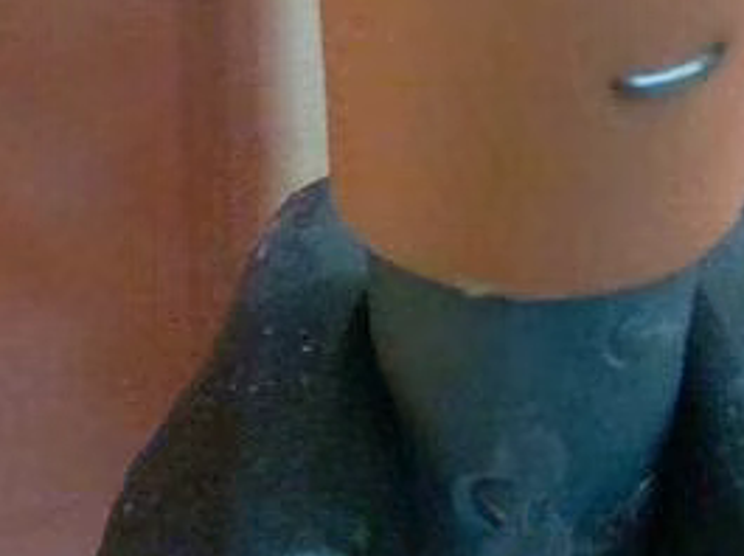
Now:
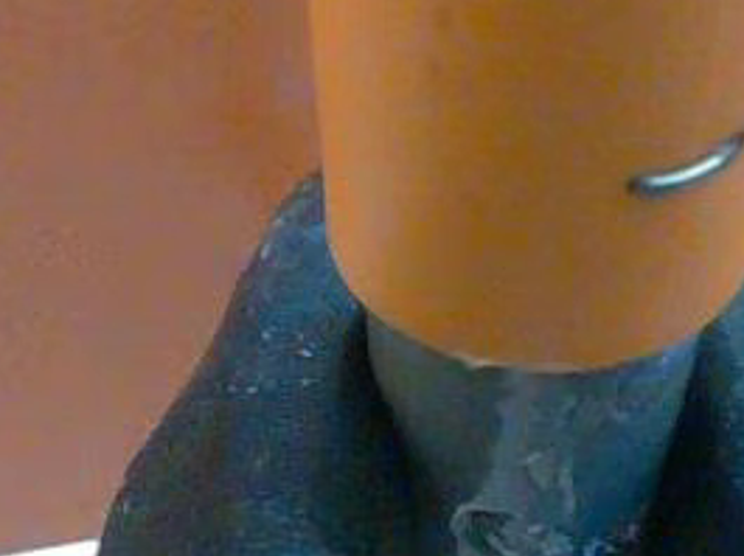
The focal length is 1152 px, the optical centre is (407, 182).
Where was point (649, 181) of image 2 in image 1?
moved
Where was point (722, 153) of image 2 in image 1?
moved
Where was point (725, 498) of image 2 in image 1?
on the gripper
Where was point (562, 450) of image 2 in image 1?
on the gripper
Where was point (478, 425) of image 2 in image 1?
on the gripper
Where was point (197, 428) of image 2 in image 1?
on the gripper
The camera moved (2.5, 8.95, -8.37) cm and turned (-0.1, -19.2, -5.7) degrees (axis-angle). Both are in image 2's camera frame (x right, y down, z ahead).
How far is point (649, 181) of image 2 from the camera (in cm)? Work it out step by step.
Same point in image 1: it moved, so can't triangulate
Estimated depth ≈ 5.7 cm
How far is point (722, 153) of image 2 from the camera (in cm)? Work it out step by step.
Same point in image 1: it moved, so can't triangulate
Estimated depth ≈ 5.8 cm
